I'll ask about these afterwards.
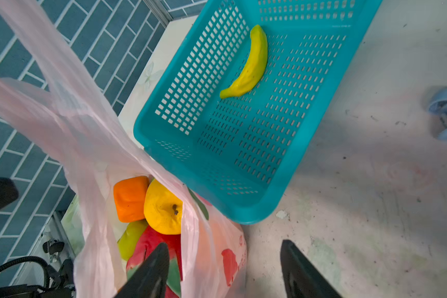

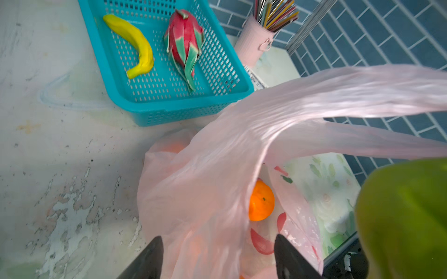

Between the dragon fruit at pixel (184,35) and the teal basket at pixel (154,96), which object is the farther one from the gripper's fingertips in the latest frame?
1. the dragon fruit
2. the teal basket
1

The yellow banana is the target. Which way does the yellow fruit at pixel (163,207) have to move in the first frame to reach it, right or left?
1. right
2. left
1

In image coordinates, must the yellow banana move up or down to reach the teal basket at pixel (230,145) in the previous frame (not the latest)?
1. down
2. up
1

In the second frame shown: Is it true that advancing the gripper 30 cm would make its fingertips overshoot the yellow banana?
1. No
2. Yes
1

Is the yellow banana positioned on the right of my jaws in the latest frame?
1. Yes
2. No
2

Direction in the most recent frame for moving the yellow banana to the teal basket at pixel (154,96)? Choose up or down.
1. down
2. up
1

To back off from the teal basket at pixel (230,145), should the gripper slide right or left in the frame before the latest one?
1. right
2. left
2

